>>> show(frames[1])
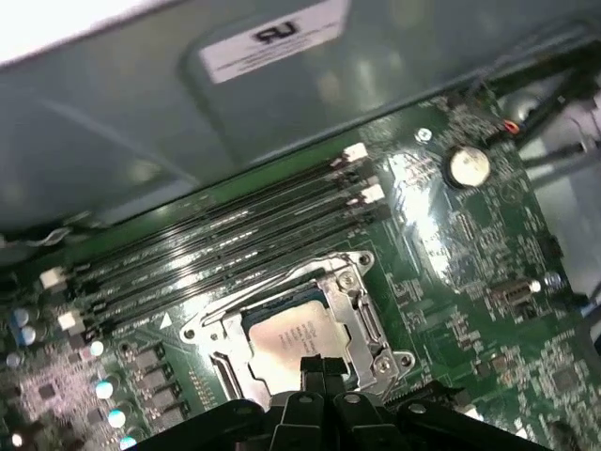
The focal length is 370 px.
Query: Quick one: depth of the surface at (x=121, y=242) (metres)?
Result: 0.18 meters
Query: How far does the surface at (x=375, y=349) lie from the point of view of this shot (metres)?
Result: 0.19 meters
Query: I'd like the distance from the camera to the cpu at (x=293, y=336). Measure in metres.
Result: 0.18 meters
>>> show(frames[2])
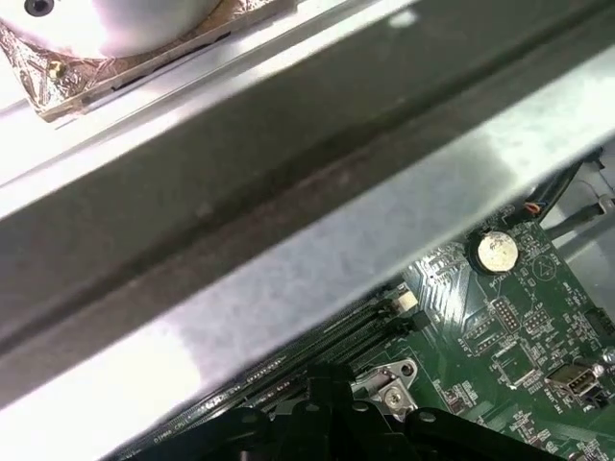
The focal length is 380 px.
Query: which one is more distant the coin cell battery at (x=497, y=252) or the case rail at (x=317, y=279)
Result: the coin cell battery
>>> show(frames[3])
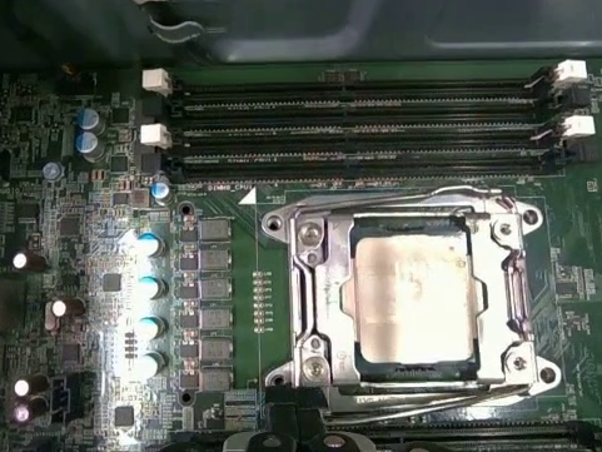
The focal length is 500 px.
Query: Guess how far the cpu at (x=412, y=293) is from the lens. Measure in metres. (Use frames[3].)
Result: 0.18 meters
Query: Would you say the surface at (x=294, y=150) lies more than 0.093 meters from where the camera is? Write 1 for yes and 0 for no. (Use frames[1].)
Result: 1
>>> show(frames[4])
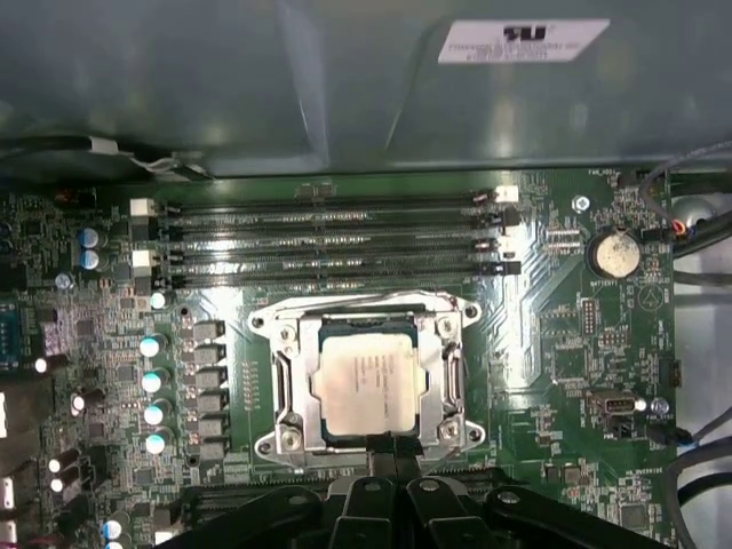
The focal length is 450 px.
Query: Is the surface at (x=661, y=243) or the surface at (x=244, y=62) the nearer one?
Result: the surface at (x=244, y=62)
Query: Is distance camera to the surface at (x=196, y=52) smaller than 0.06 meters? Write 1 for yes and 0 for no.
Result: 0
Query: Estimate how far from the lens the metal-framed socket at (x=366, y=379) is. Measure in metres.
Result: 0.20 meters
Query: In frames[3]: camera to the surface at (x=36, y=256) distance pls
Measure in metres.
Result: 0.17 meters
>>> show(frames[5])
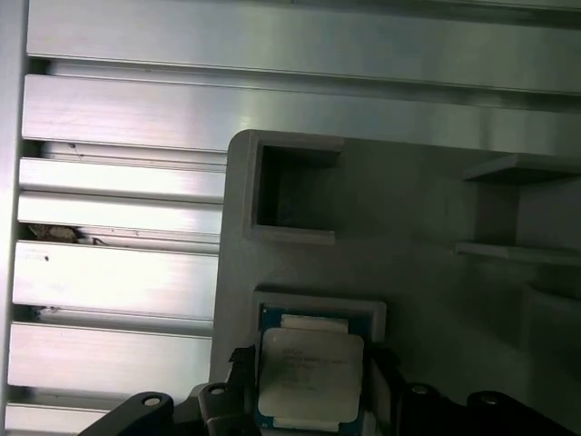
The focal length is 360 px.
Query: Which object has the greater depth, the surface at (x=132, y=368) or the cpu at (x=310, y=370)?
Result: the surface at (x=132, y=368)
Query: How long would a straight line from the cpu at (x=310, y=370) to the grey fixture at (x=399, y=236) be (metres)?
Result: 0.07 meters
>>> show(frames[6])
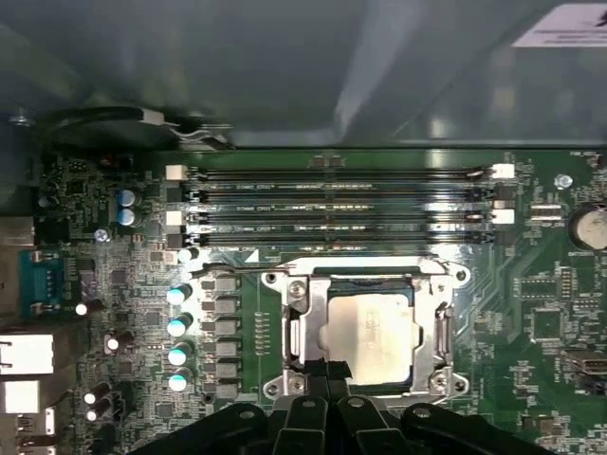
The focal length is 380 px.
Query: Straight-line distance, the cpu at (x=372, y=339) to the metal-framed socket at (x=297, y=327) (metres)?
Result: 0.04 meters
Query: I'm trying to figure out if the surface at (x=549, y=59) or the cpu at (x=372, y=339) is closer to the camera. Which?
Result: the surface at (x=549, y=59)
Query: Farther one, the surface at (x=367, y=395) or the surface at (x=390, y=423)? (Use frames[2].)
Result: the surface at (x=367, y=395)
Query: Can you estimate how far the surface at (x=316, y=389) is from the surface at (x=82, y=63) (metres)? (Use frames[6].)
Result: 0.12 meters
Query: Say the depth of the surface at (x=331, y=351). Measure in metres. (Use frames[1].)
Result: 0.18 meters
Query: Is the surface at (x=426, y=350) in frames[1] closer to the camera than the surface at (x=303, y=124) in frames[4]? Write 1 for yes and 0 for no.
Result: 0
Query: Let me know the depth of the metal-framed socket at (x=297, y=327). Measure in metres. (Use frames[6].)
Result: 0.18 meters
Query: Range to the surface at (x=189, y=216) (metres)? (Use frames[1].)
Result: 0.18 meters
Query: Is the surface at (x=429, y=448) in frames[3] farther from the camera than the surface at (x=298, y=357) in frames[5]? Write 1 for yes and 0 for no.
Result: 0
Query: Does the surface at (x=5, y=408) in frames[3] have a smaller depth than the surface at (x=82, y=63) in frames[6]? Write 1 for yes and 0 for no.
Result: 0
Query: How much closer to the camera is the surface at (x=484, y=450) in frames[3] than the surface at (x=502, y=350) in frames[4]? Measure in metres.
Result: 0.03 meters
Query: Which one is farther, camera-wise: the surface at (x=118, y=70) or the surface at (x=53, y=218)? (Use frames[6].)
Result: the surface at (x=53, y=218)
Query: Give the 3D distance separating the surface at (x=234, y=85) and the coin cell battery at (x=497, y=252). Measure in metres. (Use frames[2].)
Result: 0.17 meters
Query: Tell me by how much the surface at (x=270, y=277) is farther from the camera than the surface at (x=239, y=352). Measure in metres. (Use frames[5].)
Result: 0.03 meters
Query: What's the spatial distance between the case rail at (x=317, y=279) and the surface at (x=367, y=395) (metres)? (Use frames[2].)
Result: 0.16 meters
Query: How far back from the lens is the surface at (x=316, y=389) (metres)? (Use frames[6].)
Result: 0.13 meters
